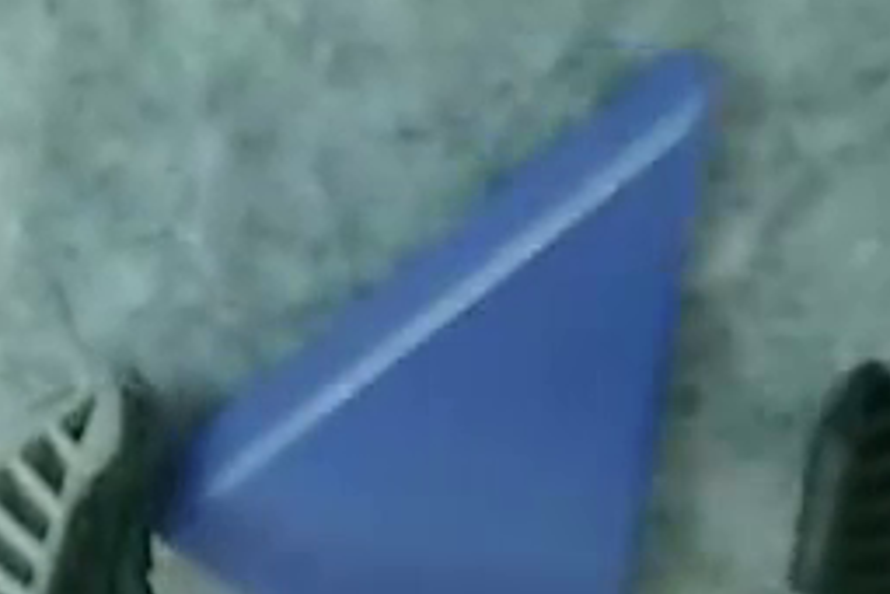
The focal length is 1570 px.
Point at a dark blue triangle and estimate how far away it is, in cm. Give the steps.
Location: (424, 494)
Edge pixels: (255, 384), (653, 457)
Size in the image = √((653 − 255)² + (457 − 384)²) = 405 px
Real size ≈ 2.8 cm
Distance = focal length × real size ÷ size in the image = 1570 × 2.8 ÷ 405 = 10.9 cm
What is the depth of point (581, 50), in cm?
10.1
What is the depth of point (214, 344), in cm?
11.0
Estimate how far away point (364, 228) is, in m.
0.11
